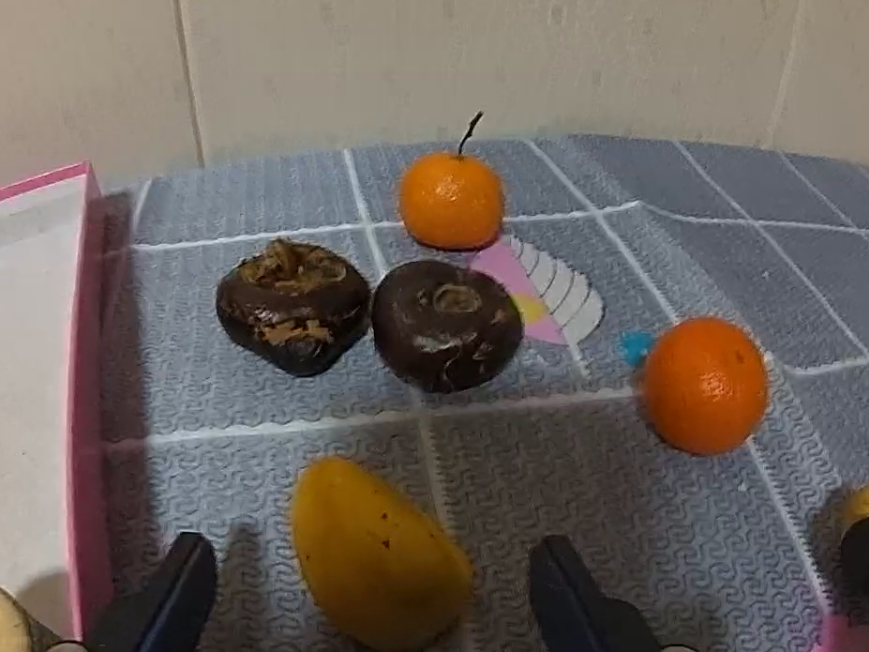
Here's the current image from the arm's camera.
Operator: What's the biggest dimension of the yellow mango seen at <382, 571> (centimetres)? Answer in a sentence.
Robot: Physically, the yellow mango seen at <382, 571> is about 4.3 cm in length.
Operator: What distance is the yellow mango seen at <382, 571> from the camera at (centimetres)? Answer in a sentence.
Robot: The z-distance from the camera to the yellow mango seen at <382, 571> is 10.6 cm.
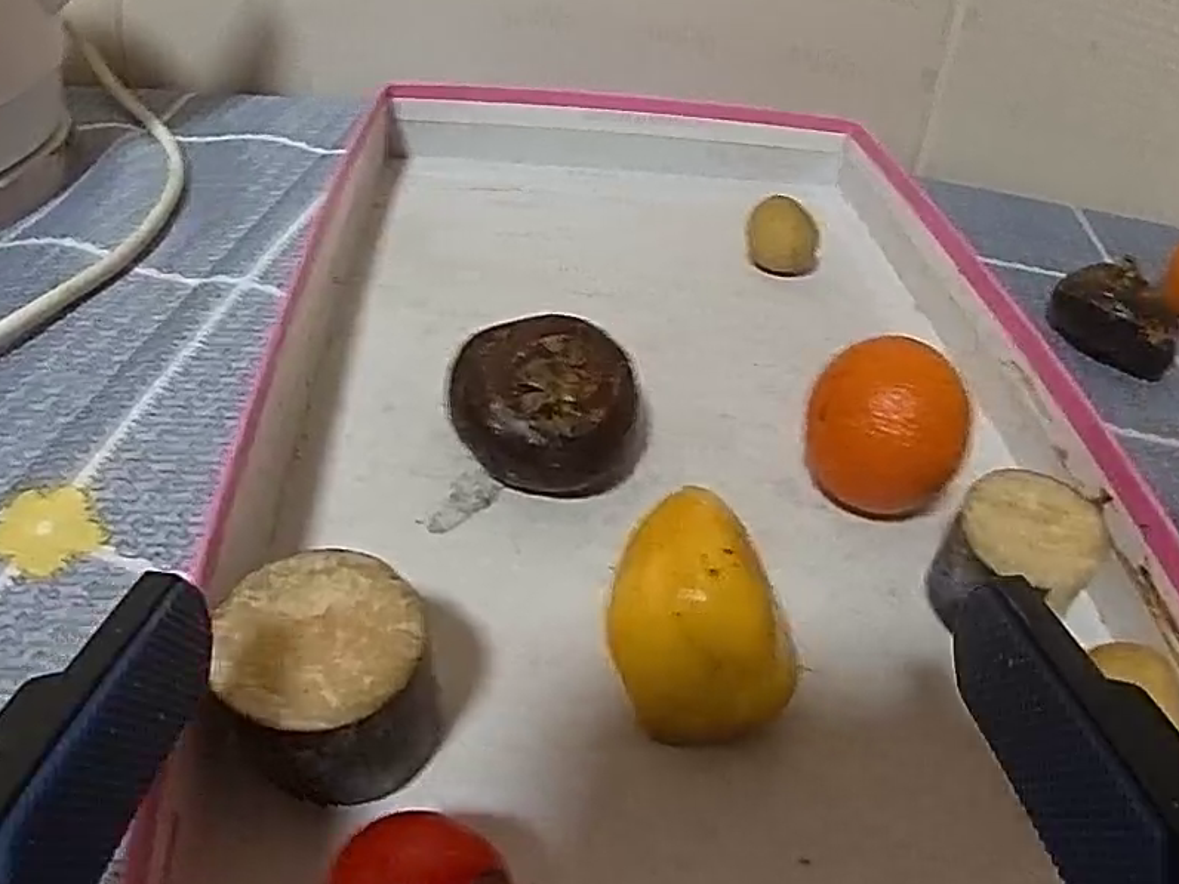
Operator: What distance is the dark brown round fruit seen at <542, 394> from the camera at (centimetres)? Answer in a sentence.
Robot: The z-distance from the camera to the dark brown round fruit seen at <542, 394> is 19.2 cm.
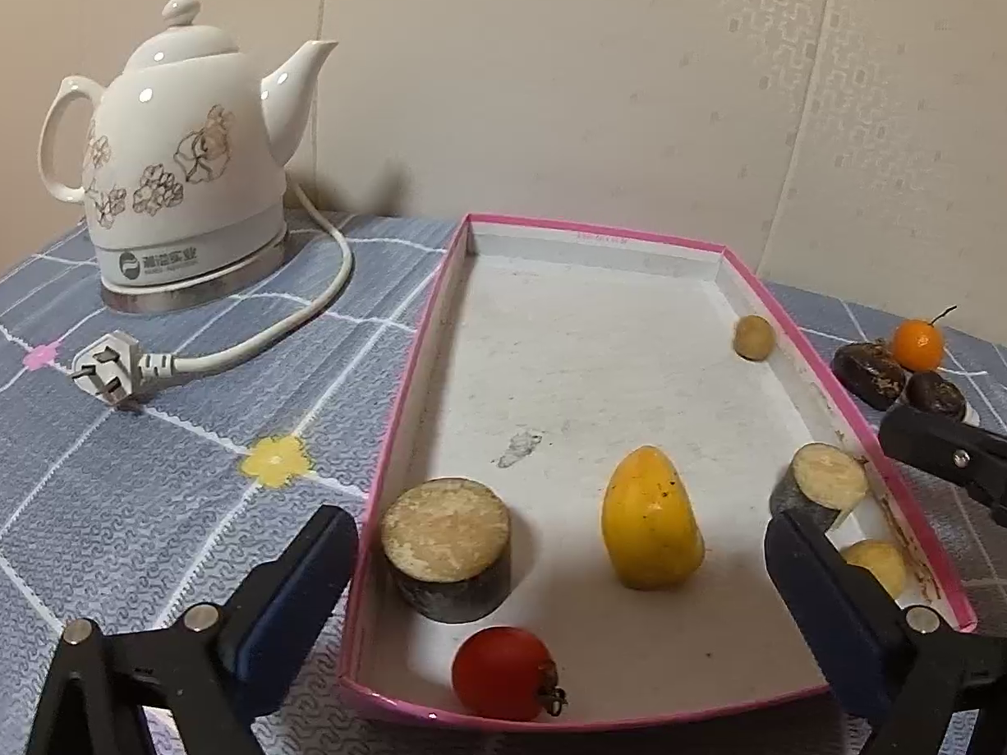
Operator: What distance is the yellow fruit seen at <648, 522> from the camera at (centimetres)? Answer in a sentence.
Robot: The z-distance from the camera to the yellow fruit seen at <648, 522> is 14.0 cm.
